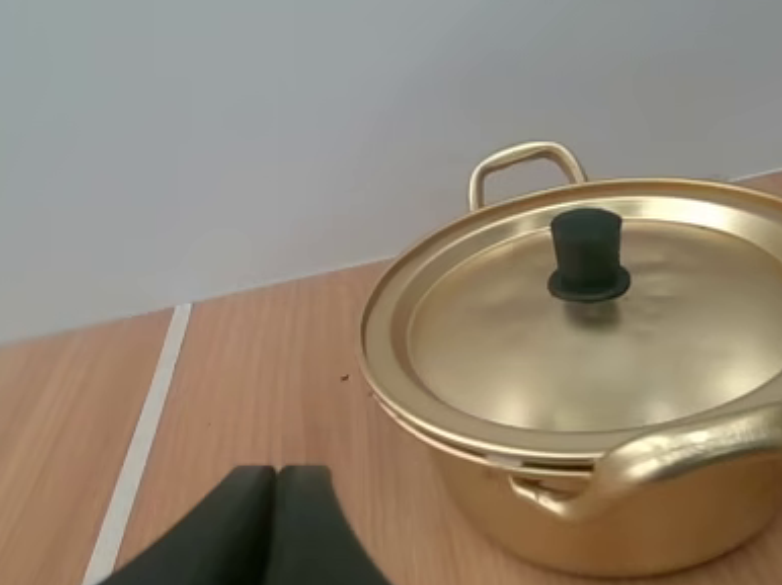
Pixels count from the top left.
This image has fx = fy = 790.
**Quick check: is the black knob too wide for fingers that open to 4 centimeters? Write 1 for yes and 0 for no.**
0

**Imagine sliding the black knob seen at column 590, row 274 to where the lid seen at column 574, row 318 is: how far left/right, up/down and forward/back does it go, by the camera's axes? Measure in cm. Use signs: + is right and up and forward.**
-0.7, -1.5, -0.4

